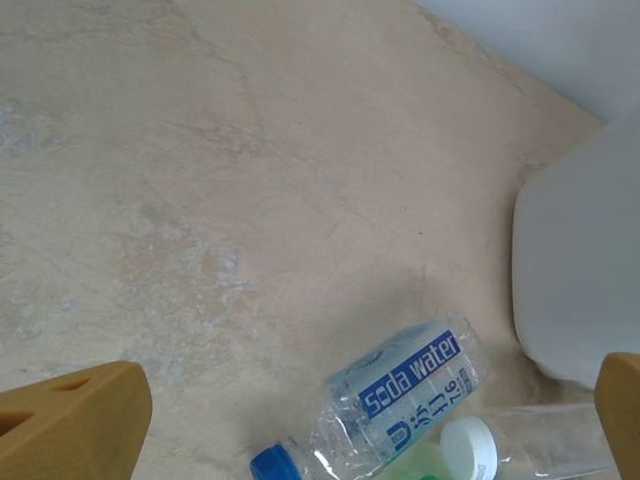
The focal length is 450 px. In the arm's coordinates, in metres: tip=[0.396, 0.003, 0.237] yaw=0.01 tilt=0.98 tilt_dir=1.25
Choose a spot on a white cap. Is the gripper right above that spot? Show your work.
White cap: pixel (467, 441)
Where the gripper would land: (212, 408)
Error right in the image ~ 0.152 m
Error up in the image ~ -0.019 m
Image right, in the arm's axes = (cos(yaw), sin(yaw)) = (cos(0.01), sin(0.01)) = (1.000, 0.010)
Image up, in the arm's axes = (-sin(yaw), cos(yaw)) = (-0.010, 1.000)
Move = error right * image right + error up * image up = 0.152 * (1.000, 0.010) + (-0.019) * (-0.010, 1.000) = (0.152, -0.017) m
Target = tip + move = (0.396, 0.003) + (0.152, -0.017) = (0.548, -0.014) m
Length of the move = sqrt(0.152**2 + (-0.017)**2) = 0.153 m
Lined up (within 0.02 m)? 0.153 >= 0.02, so no
